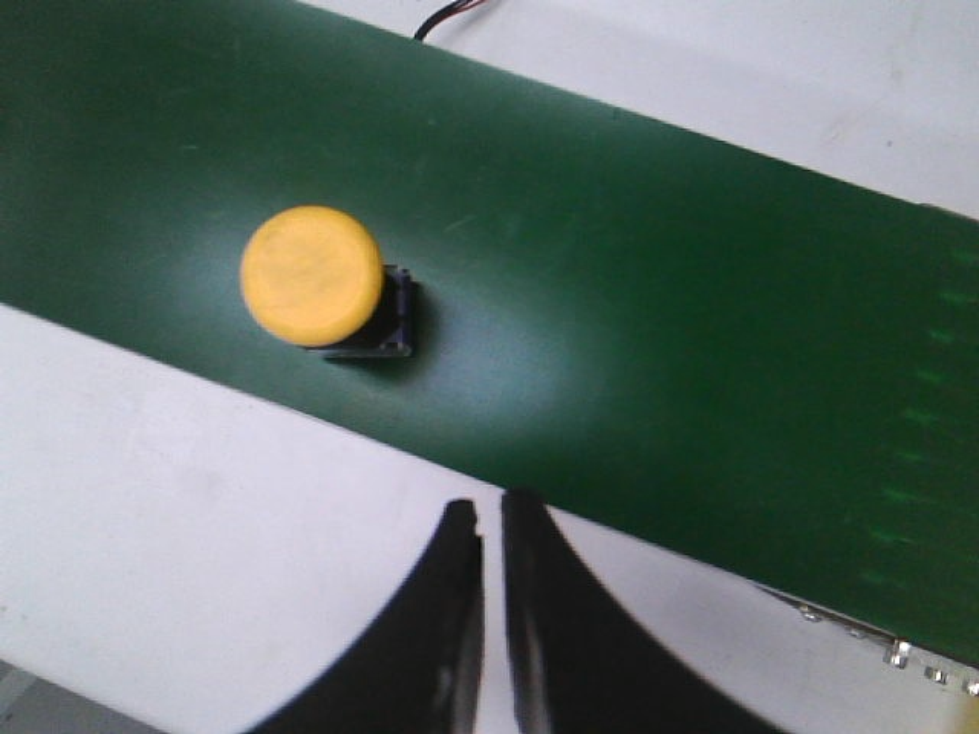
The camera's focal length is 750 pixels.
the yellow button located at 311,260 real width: 3.5cm
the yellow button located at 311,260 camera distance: 18.5cm
